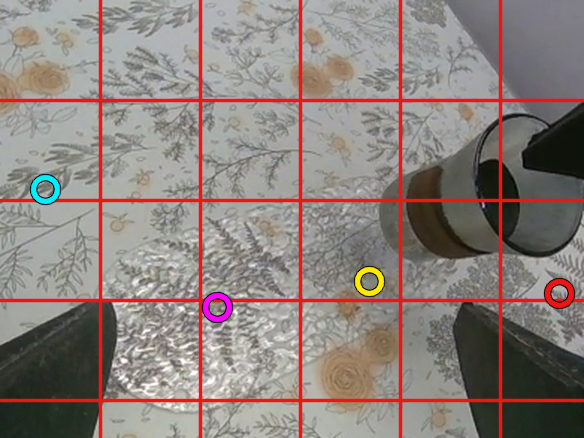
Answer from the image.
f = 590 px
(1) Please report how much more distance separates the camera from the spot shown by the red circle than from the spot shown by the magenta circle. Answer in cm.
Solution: 14.2
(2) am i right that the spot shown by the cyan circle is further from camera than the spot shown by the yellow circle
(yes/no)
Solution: No.
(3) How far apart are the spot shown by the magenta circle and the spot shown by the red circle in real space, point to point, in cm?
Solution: 32.8
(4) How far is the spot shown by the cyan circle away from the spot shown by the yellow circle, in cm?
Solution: 24.1
